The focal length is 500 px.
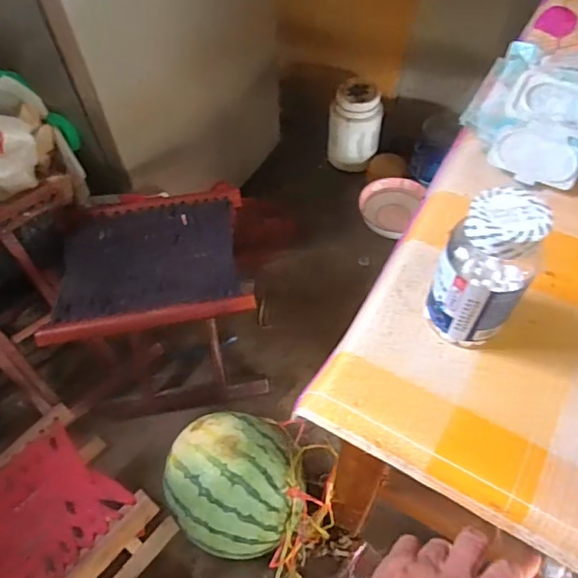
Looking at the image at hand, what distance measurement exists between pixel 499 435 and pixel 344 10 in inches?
41.81

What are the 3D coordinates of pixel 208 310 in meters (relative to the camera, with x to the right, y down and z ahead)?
(-0.120, 0.033, 0.750)

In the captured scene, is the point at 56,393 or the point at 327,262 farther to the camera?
the point at 327,262

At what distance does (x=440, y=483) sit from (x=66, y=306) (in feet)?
1.992

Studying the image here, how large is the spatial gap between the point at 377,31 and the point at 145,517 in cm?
108.8

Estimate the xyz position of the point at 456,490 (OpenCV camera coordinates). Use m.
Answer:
(0.117, 0.141, 0.352)

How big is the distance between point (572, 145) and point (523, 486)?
0.345 metres

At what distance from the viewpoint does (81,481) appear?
0.725 meters

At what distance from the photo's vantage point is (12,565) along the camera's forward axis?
680 millimetres

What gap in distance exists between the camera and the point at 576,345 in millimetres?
405

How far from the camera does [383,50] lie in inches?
46.16

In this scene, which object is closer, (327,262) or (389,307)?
(389,307)

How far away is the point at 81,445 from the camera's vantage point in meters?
0.912

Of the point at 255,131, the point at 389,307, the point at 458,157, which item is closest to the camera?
the point at 389,307

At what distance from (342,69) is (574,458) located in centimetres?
109.5

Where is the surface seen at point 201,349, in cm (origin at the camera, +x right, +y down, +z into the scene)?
(-17.8, 12.1, 101.6)

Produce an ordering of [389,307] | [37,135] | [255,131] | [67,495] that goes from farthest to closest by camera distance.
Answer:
1. [255,131]
2. [37,135]
3. [67,495]
4. [389,307]

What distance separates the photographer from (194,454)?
728 millimetres

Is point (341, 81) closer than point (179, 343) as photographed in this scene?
No

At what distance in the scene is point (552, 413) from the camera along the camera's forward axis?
0.374 m

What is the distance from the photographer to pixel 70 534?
0.696 m

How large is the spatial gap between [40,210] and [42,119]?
23.2cm

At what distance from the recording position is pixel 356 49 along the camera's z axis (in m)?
1.192
